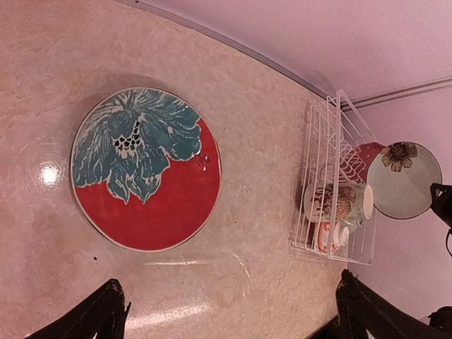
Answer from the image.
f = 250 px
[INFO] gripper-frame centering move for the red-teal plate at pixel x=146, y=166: Left: 105 mm / down: 47 mm
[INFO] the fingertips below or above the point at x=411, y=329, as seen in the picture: Above
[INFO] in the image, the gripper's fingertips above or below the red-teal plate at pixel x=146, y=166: Below
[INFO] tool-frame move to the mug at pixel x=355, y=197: Right: 256 mm / down: 159 mm / forward: 316 mm
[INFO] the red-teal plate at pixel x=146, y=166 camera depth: 316 mm
